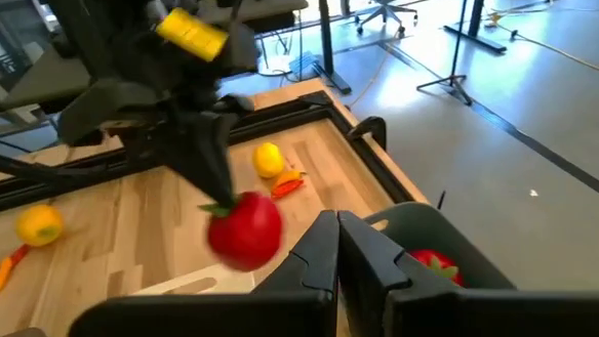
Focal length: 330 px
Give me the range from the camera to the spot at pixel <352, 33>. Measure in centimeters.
354.3cm
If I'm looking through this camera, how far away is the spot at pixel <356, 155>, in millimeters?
579mm
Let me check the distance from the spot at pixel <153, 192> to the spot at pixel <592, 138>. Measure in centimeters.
229.9cm
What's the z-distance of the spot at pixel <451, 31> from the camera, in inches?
128.4in
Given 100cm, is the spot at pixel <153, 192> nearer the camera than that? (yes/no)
yes
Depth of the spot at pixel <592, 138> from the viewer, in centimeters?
182.5cm
